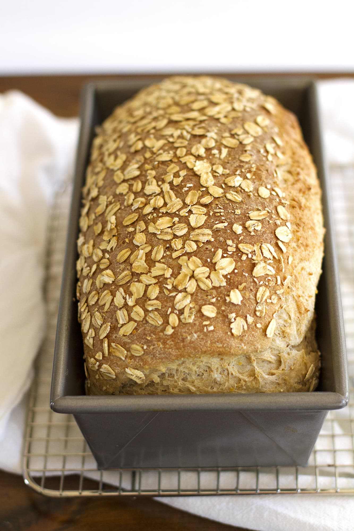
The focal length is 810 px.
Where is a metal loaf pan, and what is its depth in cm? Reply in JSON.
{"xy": [202, 413], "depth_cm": 36.4}
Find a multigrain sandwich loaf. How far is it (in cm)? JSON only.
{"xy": [200, 244], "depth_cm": 38.4}
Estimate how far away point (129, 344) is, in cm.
37.7
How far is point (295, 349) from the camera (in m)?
0.389
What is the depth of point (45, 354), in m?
0.458
